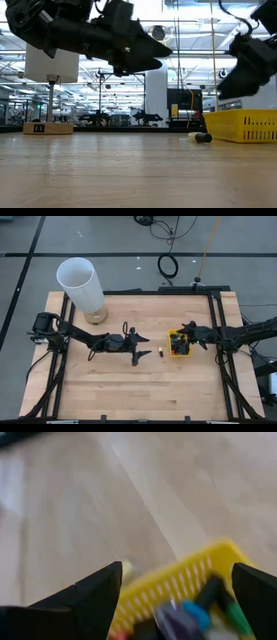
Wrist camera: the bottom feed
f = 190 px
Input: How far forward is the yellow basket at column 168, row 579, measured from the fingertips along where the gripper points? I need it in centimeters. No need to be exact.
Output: 3 centimeters.
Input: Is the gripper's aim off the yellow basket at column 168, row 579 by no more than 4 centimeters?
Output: Yep.
